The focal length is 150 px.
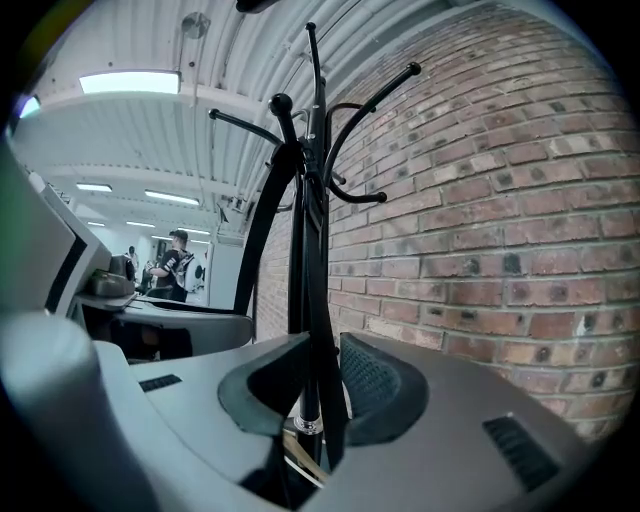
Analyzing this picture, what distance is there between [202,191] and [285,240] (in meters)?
2.94

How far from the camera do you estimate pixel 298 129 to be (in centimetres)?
118.2

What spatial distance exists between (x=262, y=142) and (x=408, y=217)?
1689 mm

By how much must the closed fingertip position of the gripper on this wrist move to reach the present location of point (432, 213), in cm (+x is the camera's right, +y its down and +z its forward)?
(28.7, -16.5, 21.7)

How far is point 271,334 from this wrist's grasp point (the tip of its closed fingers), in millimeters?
1342

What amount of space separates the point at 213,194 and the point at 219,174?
0.90m

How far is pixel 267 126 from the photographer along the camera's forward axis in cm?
119.3

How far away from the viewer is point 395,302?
38.4 cm

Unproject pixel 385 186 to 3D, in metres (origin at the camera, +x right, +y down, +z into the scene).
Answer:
(0.211, -0.237, 0.450)

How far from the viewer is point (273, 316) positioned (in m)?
1.19

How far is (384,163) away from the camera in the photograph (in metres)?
0.46

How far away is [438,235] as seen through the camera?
1.012 feet

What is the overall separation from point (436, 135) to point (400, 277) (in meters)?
0.43

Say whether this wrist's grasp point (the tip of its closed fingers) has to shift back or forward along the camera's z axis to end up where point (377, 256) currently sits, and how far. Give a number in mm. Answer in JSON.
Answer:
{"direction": "forward", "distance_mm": 347}

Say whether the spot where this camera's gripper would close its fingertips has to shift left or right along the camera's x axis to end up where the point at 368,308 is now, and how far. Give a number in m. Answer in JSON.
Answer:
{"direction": "right", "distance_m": 0.156}

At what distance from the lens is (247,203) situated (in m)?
2.60

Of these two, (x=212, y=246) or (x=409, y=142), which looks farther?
(x=212, y=246)

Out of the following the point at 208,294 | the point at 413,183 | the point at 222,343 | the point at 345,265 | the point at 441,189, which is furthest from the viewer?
the point at 208,294

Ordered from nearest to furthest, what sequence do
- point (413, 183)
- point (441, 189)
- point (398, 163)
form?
1. point (441, 189)
2. point (413, 183)
3. point (398, 163)

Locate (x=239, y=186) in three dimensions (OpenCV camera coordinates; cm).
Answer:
(-130.4, -112.9, 207.9)

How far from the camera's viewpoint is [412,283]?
35.2 centimetres

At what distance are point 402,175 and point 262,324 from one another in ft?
5.55

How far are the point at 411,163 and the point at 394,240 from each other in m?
0.25

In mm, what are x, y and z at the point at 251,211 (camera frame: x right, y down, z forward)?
(-1664, -1094, 3284)

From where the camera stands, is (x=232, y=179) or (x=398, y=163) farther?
(x=232, y=179)

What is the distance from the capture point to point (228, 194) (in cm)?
270.8

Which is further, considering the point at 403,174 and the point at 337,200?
the point at 337,200
